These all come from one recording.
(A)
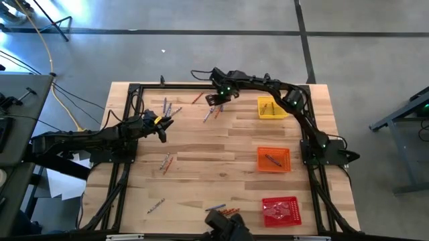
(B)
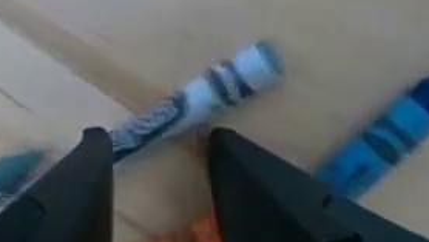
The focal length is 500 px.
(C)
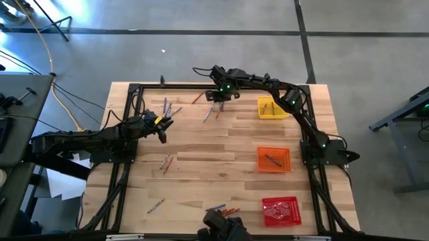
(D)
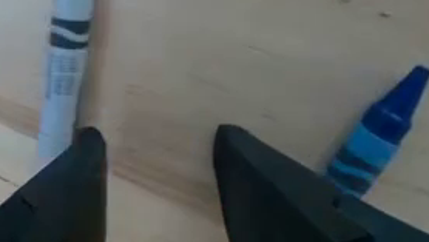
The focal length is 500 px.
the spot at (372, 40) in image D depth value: 10.0 cm
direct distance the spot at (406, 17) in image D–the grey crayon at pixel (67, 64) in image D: 6.9 cm
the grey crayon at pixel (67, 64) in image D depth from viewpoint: 10.8 cm
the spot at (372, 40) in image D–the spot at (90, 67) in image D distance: 5.8 cm
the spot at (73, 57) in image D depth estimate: 10.8 cm
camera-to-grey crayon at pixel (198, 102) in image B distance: 10.8 cm
